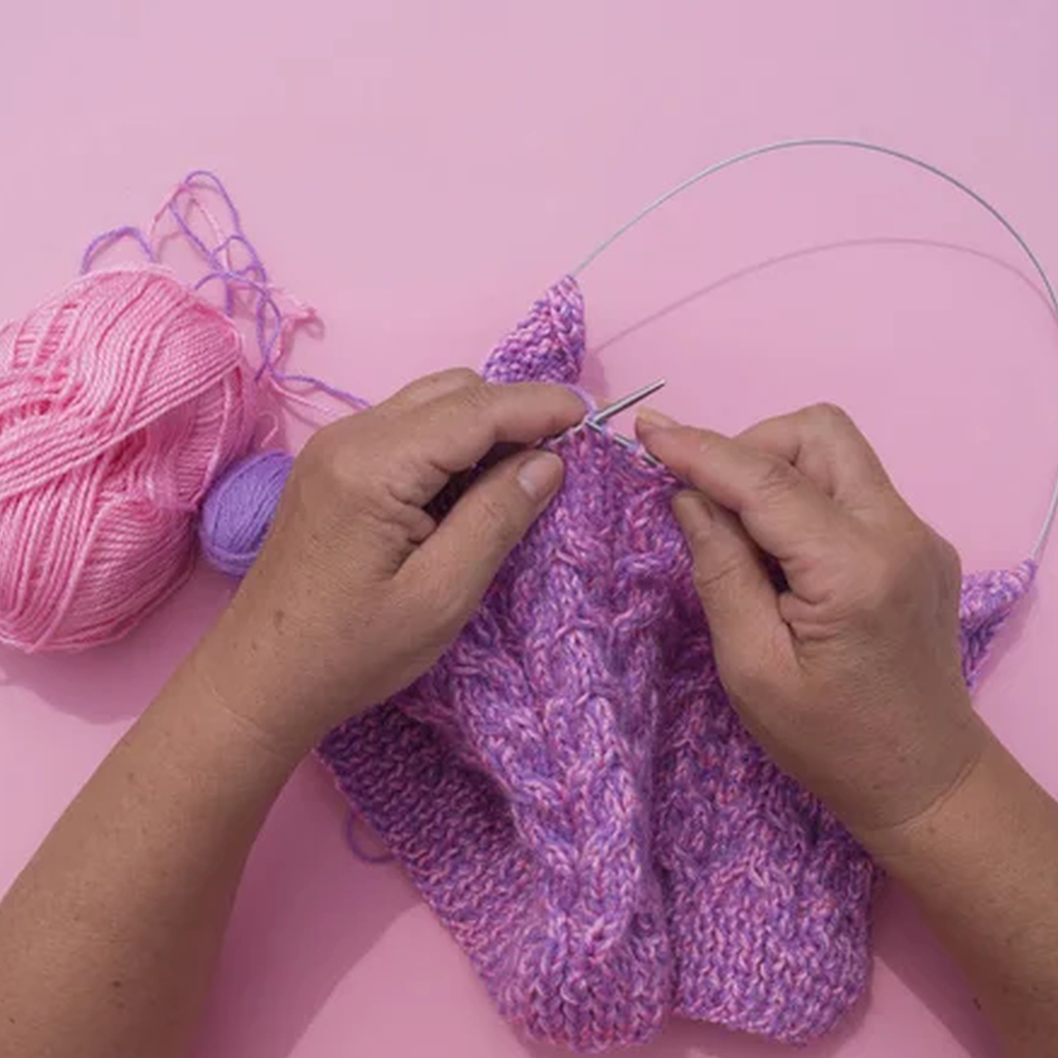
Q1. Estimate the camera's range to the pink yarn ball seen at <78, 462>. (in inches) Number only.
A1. 21

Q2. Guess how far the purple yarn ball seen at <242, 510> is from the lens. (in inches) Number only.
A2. 21

